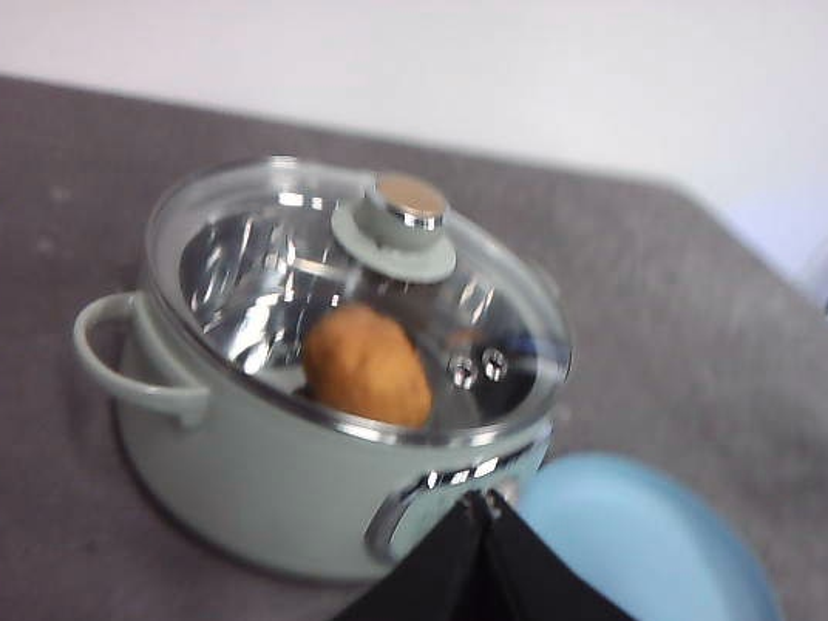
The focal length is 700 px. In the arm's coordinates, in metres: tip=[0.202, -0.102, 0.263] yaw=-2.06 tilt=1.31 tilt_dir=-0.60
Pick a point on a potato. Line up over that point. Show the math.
Potato: at (368, 366)
Spot straight below the gripper: below the image
Offset right in the image ≈ -0.011 m
Offset up in the image ≈ 0.225 m
Image right, in the arm's axes = (cos(yaw), sin(yaw)) = (cos(-2.06), sin(-2.06)) = (-0.470, -0.883)
Image up, in the arm's axes = (-sin(yaw), cos(yaw)) = (0.883, -0.470)
Move = offset right × image right + offset up × image up = -0.011 × (-0.470, -0.883) + 0.225 × (0.883, -0.470) = (0.204, -0.096) m
New position = tip + move = (0.202, -0.102) + (0.204, -0.096) = (0.406, -0.198) m
Length of the move = √(0.204² + (-0.096)²) = 0.225 m
Lined up before the move (within 0.02 m)? 0.225 ≥ 0.02, so no
